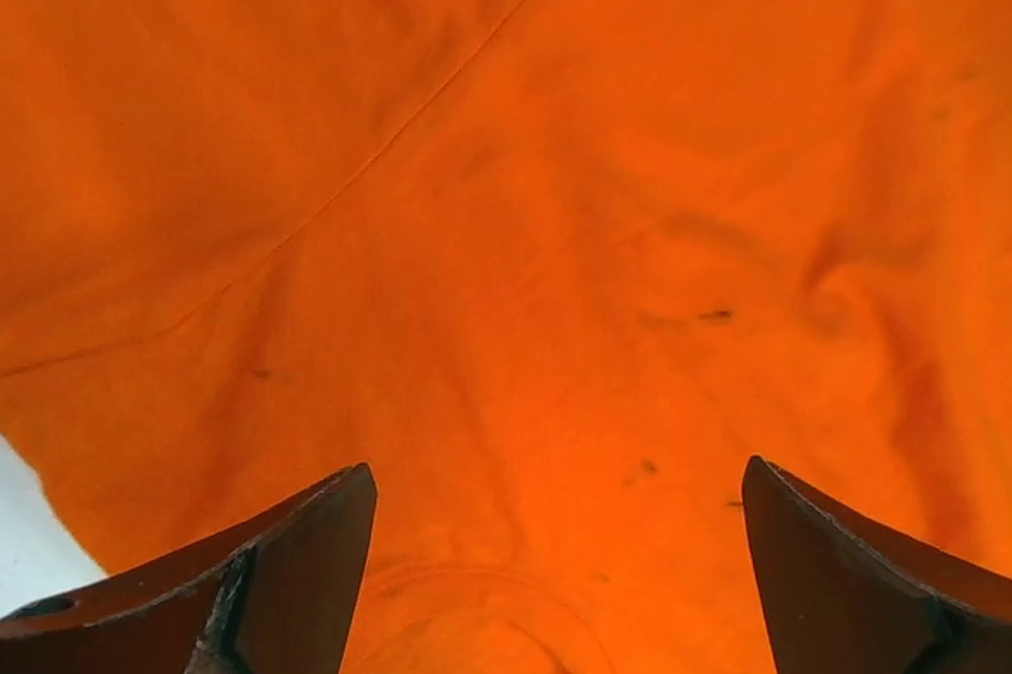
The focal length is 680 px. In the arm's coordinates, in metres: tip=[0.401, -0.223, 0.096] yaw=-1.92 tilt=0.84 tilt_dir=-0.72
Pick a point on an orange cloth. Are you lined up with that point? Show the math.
Orange cloth: pixel (550, 247)
Going straight down, the gripper lands at: (470, 432)
Error right in the image ≈ 0.026 m
Error up in the image ≈ 0.058 m
Image right, in the arm's axes = (cos(yaw), sin(yaw)) = (cos(-1.92), sin(-1.92)) = (-0.342, -0.940)
Image up, in the arm's axes = (-sin(yaw), cos(yaw)) = (0.940, -0.342)
Move = error right × image right + error up × image up = 0.026 × (-0.342, -0.940) + 0.058 × (0.940, -0.342) = (0.046, -0.044) m
Goal = tip + move = (0.401, -0.223) + (0.046, -0.044) = (0.447, -0.267) m
Distance to move = √(0.046² + (-0.044)²) = 0.064 m
Lined up (within 0.02 m)? 0.064 ≥ 0.02, so no
